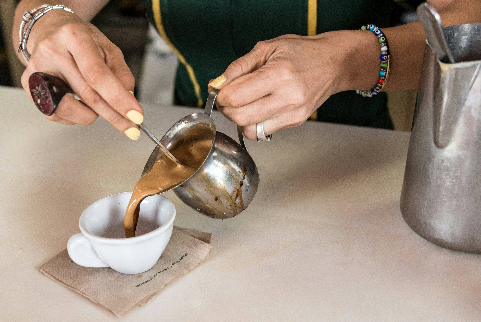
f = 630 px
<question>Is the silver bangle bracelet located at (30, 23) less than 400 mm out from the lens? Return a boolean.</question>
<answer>false</answer>
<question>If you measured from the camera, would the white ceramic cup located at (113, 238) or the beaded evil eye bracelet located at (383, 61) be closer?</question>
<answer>white ceramic cup</answer>
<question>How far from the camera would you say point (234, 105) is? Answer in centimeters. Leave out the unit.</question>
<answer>51.5</answer>
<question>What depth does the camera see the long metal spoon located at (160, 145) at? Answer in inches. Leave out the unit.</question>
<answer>19.9</answer>
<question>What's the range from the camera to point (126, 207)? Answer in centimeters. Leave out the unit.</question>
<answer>51.2</answer>
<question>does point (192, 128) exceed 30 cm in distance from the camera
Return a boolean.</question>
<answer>true</answer>
